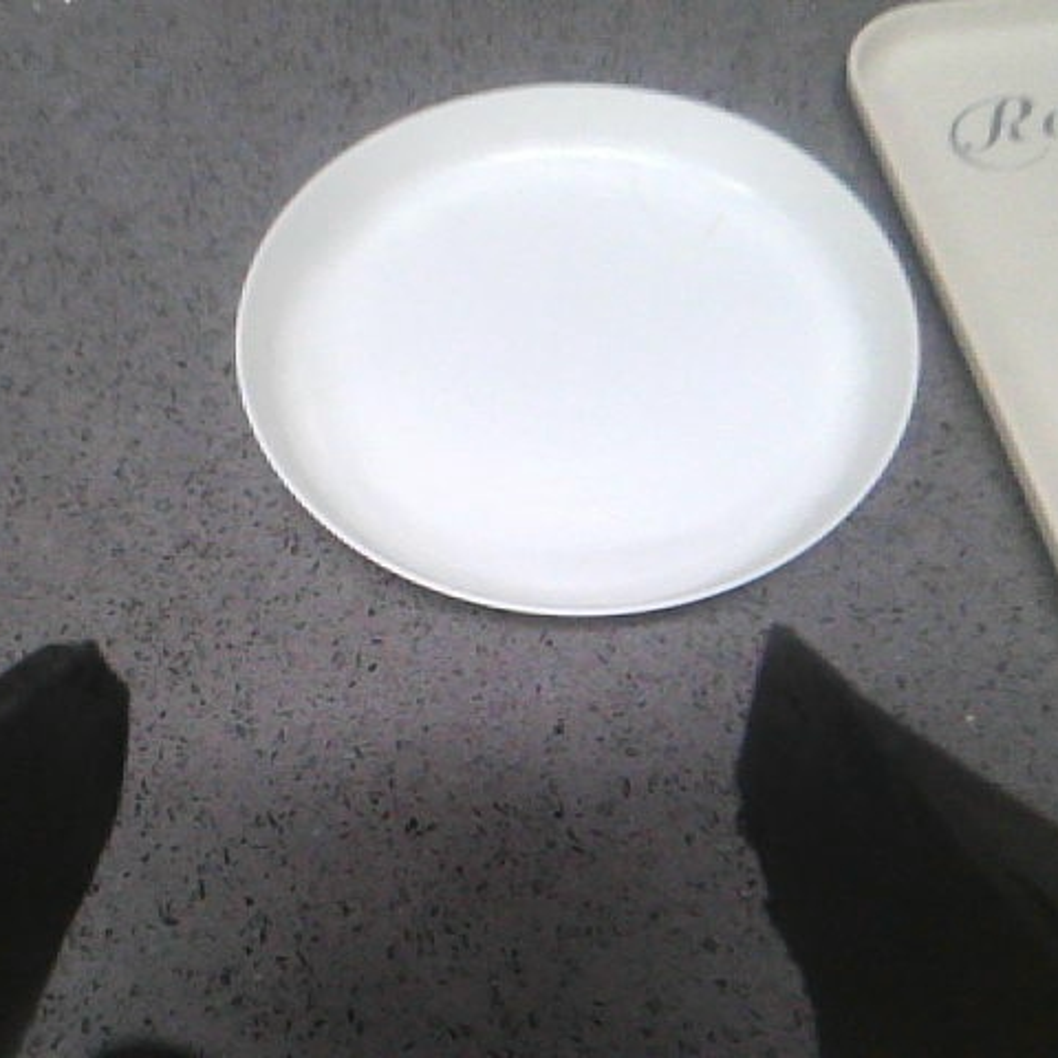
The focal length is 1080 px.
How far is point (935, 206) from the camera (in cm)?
33.2
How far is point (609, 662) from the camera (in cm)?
26.7
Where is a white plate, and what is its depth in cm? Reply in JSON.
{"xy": [578, 342], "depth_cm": 31.9}
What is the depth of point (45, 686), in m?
0.098
